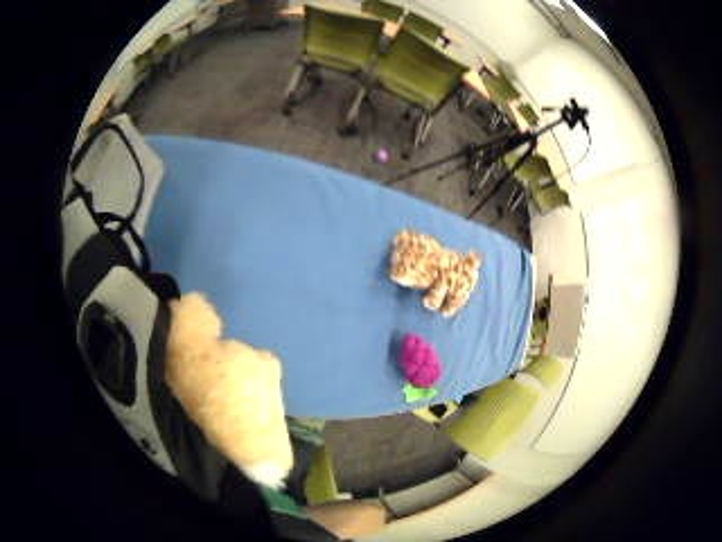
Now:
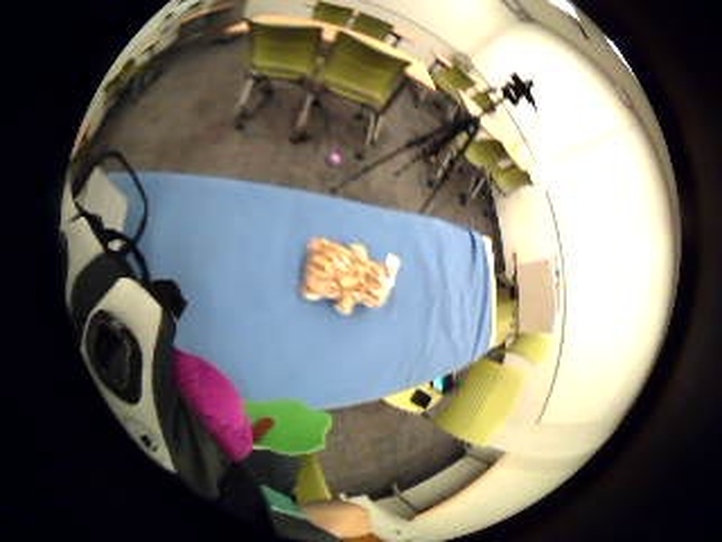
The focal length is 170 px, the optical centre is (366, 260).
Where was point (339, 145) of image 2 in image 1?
[386, 143]
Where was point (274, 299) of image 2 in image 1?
[356, 298]
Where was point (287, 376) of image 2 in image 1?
[355, 383]
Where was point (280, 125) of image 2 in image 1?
[329, 116]
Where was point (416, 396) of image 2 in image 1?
[435, 406]
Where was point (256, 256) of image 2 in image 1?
[341, 248]
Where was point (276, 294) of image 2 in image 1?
[359, 294]
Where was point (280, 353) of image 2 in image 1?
[354, 358]
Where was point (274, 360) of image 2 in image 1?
[345, 366]
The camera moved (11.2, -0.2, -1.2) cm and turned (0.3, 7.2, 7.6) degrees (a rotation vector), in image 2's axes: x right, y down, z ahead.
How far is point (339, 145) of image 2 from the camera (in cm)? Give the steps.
In image 1: (386, 143)
Lens distortion: too large to triangulate
Depth ≈ 127.1 cm
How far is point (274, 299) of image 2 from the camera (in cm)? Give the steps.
In image 1: (356, 298)
Lens distortion: too large to triangulate
Depth ≈ 25.0 cm
